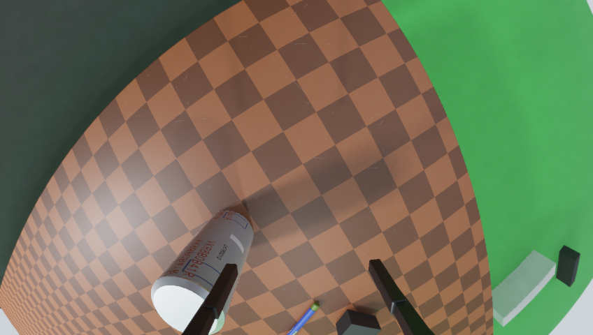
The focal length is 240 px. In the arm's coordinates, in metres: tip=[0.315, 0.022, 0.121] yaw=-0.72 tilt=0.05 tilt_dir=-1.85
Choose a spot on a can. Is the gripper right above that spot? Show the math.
Can: pixel (202, 269)
Where the gripper would land: (298, 201)
Offset right in the picture ≈ -0.064 m
Offset up in the picture ≈ -0.010 m
Picture right, in the arm's axes = (cos(yaw), sin(yaw)) = (cos(-0.72), sin(-0.72)) = (0.752, -0.659)
Picture up, in the arm's axes = (-sin(yaw), cos(yaw)) = (0.659, 0.752)
Move = offset right × picture right + offset up × picture up = -0.064 × (0.752, -0.659) + (-0.010) × (0.659, 0.752) = (-0.055, 0.035) m
Target = tip + move = (0.315, 0.022) + (-0.055, 0.035) = (0.260, 0.057) m
Length of the move = √((-0.055)² + 0.035²) = 0.065 m
Lined up (within 0.02 m)? 0.065 ≥ 0.02, so no
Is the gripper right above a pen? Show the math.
Pen: pixel (304, 319)
Where the gripper would land: (298, 201)
Offset right in the picture ≈ 0.003 m
Offset up in the picture ≈ -0.161 m
Picture right, in the arm's axes = (cos(yaw), sin(yaw)) = (cos(-0.72), sin(-0.72)) = (0.752, -0.659)
Picture up, in the arm's axes = (-sin(yaw), cos(yaw)) = (0.659, 0.752)
Move = offset right × picture right + offset up × picture up = 0.003 × (0.752, -0.659) + (-0.161) × (0.659, 0.752) = (-0.104, -0.123) m
Target = tip + move = (0.315, 0.022) + (-0.104, -0.123) = (0.211, -0.101) m
Length of the move = √((-0.104)² + (-0.123)²) = 0.161 m
Lined up (within 0.02 m)? 0.161 ≥ 0.02, so no
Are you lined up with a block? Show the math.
Block: pixel (357, 324)
Where the gripper would land: (298, 201)
Offset right in the picture ≈ 0.069 m
Offset up in the picture ≈ -0.160 m
Picture right, in the arm's axes = (cos(yaw), sin(yaw)) = (cos(-0.72), sin(-0.72)) = (0.752, -0.659)
Picture up, in the arm's axes = (-sin(yaw), cos(yaw)) = (0.659, 0.752)
Move = offset right × picture right + offset up × picture up = 0.069 × (0.752, -0.659) + (-0.160) × (0.659, 0.752) = (-0.054, -0.166) m
Target = tip + move = (0.315, 0.022) + (-0.054, -0.166) = (0.261, -0.144) m
Length of the move = √((-0.054)² + (-0.166)²) = 0.175 m
Lined up (within 0.02 m)? 0.175 ≥ 0.02, so no
